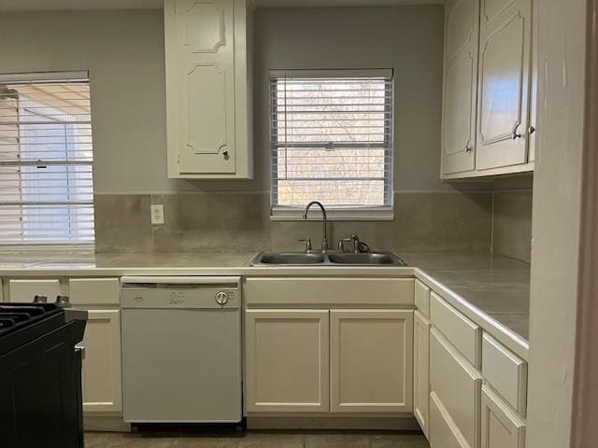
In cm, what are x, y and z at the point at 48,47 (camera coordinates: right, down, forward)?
(-154, -108, 267)

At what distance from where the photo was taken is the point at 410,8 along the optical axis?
2.59 m

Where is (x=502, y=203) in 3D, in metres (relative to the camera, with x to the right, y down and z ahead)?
(1.18, -0.12, 2.52)

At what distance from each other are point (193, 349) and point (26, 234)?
155 centimetres

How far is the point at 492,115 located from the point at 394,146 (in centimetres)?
88

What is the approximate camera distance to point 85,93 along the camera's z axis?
2.72 metres

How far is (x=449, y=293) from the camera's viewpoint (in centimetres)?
158

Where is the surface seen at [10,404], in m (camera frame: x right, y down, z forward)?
(-0.52, 0.32, 0.78)

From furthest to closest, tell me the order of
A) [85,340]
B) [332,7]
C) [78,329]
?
1. [332,7]
2. [85,340]
3. [78,329]

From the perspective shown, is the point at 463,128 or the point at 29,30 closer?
the point at 463,128

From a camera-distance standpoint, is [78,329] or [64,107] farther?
[64,107]

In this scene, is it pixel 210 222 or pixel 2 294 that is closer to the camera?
pixel 2 294

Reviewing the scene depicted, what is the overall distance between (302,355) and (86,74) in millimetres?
2119

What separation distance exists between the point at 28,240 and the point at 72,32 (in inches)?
52.8

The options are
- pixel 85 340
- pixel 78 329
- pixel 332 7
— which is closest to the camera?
pixel 78 329

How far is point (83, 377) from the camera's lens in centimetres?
219

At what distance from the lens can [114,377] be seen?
2166 mm

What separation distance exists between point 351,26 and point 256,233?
1.38 meters

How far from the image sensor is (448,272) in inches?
77.5

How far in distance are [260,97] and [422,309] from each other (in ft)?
5.11

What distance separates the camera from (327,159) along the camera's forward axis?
2.73 meters

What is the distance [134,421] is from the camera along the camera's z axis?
2166mm

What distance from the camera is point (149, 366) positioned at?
83.8 inches
